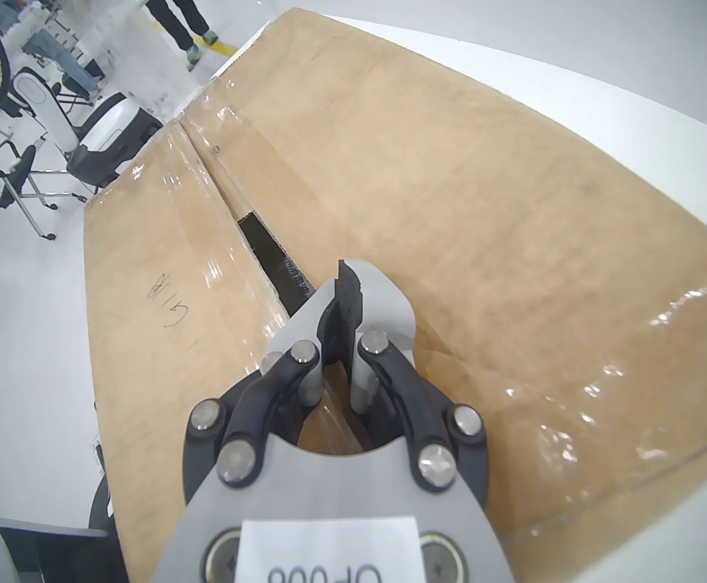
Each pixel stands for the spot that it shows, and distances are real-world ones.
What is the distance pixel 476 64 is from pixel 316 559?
43.3cm

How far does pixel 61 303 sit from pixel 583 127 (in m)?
2.548

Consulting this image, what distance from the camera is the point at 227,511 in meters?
0.050

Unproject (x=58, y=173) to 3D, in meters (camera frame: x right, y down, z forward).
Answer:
(-2.419, -0.957, 2.126)

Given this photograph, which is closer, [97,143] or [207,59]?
[97,143]

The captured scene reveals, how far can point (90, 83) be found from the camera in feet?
9.177

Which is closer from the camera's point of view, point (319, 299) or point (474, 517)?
point (474, 517)

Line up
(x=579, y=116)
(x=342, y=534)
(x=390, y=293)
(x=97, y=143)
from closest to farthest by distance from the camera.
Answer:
(x=342, y=534) → (x=390, y=293) → (x=579, y=116) → (x=97, y=143)

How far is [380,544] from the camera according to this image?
0.046 metres

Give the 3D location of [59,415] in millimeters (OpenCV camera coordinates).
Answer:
(-1536, 721, 1355)

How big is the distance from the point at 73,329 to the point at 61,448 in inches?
25.74

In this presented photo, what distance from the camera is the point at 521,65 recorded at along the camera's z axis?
270mm

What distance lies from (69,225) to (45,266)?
0.369 m

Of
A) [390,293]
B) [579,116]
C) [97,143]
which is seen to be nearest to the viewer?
[390,293]

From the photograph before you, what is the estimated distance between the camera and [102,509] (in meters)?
0.642

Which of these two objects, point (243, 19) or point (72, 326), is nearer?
point (72, 326)

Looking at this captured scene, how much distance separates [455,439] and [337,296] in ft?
0.213

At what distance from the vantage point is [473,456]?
0.061 metres

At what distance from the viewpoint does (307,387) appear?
0.271 ft

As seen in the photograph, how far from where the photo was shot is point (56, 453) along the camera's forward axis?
1.281 m

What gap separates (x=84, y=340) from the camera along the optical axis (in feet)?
4.756

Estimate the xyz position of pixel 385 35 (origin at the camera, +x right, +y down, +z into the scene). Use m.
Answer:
(0.068, -0.374, 0.375)
